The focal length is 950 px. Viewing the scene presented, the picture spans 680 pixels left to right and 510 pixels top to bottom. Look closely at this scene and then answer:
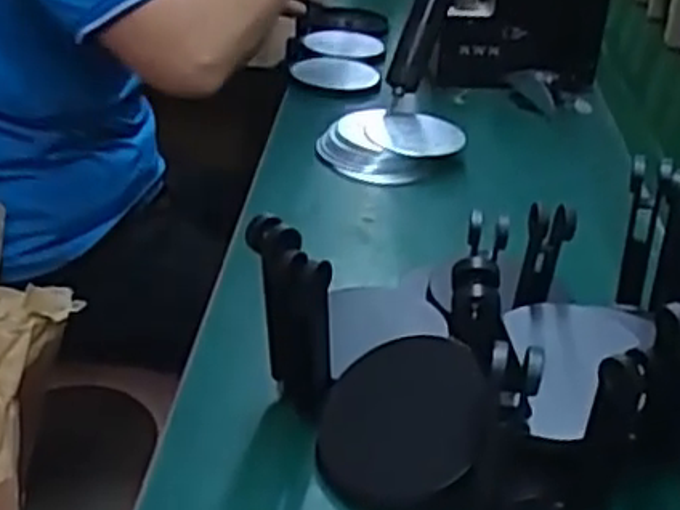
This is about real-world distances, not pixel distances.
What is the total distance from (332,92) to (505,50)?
0.204 m

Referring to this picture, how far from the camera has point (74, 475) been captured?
1631mm

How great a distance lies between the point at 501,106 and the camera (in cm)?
106.4

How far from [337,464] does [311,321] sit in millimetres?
80

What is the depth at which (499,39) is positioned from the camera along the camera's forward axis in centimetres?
104.5

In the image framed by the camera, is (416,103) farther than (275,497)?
Yes

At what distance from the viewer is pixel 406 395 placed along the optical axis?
0.529m

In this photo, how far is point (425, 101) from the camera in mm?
974

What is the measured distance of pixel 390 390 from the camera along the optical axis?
535 mm

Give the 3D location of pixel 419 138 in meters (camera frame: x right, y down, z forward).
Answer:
(0.076, -0.110, 0.903)

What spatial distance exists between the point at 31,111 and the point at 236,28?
225mm

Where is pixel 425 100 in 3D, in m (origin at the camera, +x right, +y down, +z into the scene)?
(0.089, -0.159, 0.978)

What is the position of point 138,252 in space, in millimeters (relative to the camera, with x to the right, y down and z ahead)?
(-227, -3, 1086)

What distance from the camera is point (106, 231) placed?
3.524 feet

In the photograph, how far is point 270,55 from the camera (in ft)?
4.226

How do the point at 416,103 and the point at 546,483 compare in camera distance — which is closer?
the point at 546,483

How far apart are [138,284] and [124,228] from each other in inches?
2.64

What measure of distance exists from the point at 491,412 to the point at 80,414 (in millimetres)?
1272

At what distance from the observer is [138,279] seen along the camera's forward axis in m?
1.086

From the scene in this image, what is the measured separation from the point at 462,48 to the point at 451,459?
0.668 meters
